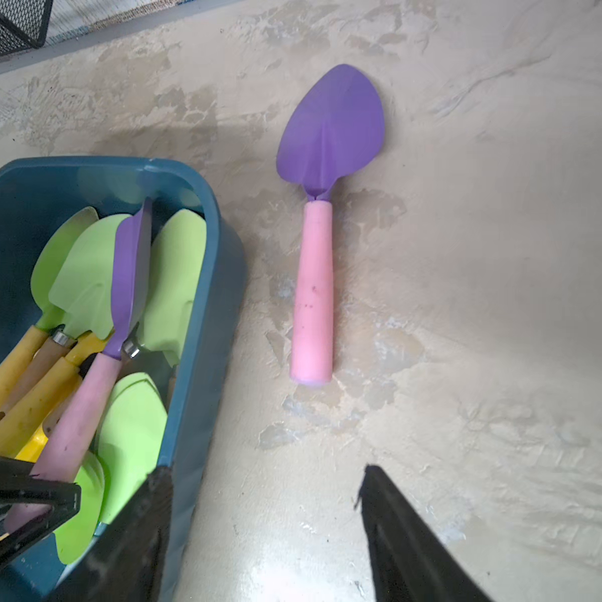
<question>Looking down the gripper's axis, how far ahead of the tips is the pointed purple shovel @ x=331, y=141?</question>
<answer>16.8cm</answer>
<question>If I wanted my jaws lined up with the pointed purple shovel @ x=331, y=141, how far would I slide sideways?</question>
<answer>3.8cm right</answer>
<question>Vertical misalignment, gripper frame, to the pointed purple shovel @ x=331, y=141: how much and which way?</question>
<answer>7.6cm up</answer>
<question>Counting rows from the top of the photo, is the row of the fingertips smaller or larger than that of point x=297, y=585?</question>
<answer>smaller</answer>
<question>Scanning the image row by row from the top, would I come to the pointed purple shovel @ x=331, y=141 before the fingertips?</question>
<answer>yes</answer>
